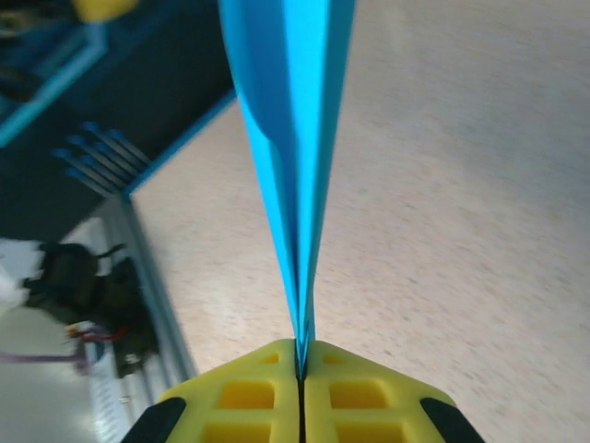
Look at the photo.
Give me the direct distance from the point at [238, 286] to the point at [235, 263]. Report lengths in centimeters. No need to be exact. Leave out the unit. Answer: 4
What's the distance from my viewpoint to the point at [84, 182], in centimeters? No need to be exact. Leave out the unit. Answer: 71
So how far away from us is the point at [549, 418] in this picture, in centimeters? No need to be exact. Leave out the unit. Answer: 26
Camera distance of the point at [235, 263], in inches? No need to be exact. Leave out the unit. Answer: 19
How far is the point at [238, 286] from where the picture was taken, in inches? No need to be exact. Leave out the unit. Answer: 18
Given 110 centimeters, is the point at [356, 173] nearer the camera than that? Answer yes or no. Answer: Yes
